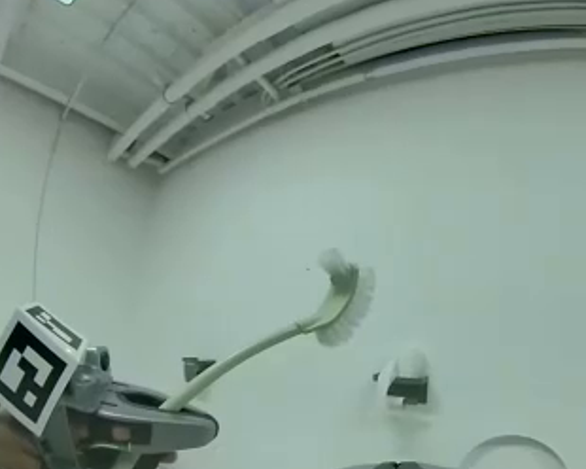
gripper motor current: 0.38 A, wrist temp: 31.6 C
The brush located at <337, 297> and the surface at <363, 231>: distance, in centimetres? Answer in a sentence.
=> The vector from the brush located at <337, 297> to the surface at <363, 231> has a length of 85.9 centimetres.
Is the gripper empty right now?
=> No, it isn't.
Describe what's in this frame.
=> A gripper with a black-and-white marker cube holds a curved pale-green toilet brush up in front of a plain wall, with pipes running along the ceiling.
Could you estimate how far the surface at <339, 110> is from the camera, in centimetres? Tell me briefly.
=> The surface at <339, 110> is at a depth of 153.4 centimetres.
Estimate how far from the lens the brush located at <337, 297> is. (in centimetres) Answer in a sentence.
=> The distance between the lens and the brush located at <337, 297> is 32.2 centimetres.
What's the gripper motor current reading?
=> 0.38 A
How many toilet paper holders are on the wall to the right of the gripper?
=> There is one, with a white roll on it.
How far is the surface at <416, 103> from where the picture was taken, in centimetres? Answer in a sentence.
=> Looking through the camera, the surface at <416, 103> is about 124.6 centimetres away.
